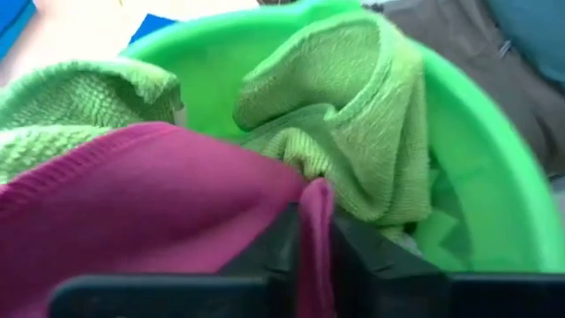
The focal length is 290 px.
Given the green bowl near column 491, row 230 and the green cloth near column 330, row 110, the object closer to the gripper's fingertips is the green cloth.
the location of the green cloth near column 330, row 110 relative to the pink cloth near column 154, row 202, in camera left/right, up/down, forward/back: 5.7 centimeters to the right, 3.3 centimeters up and 3.4 centimeters forward
